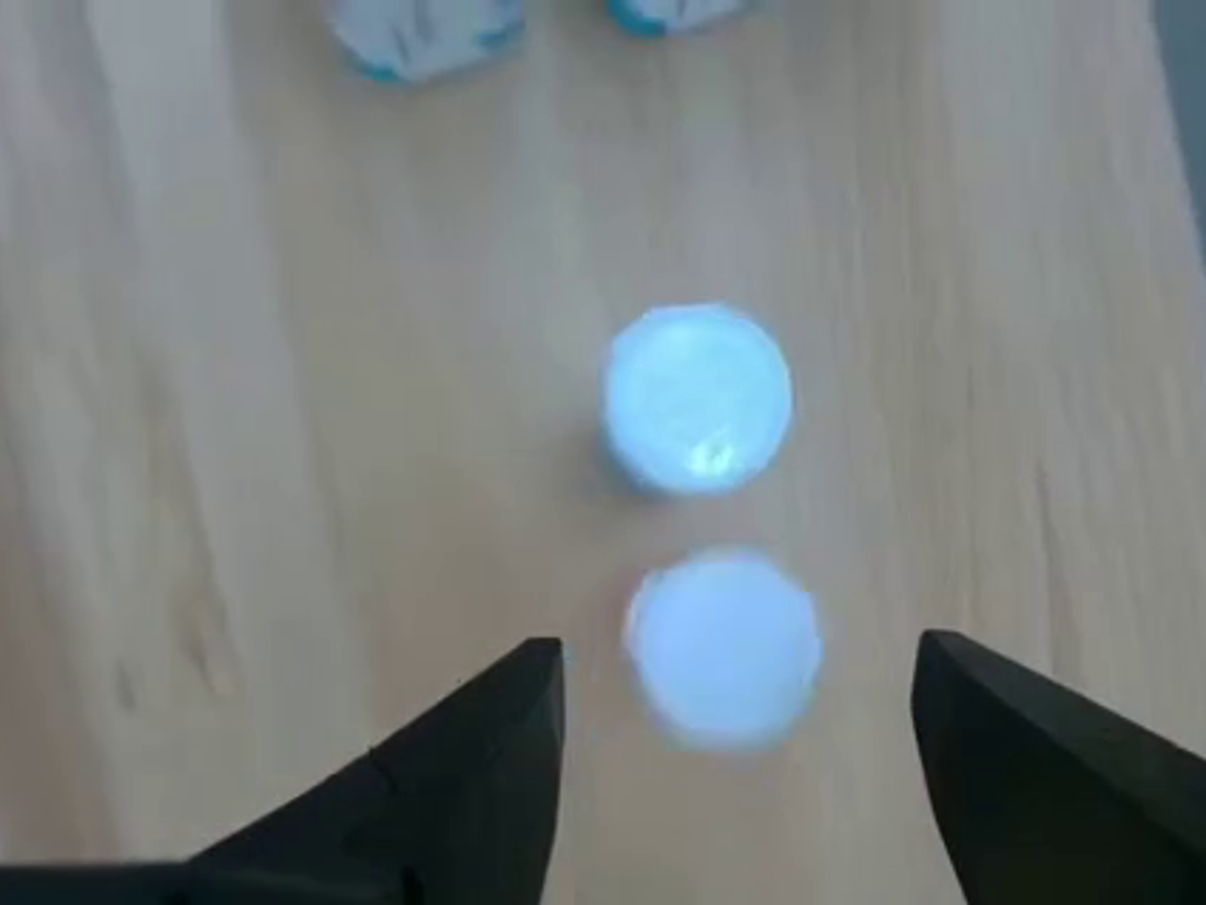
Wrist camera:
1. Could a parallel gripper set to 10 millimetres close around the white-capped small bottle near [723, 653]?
no
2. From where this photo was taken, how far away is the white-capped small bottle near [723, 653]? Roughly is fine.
0.13 metres
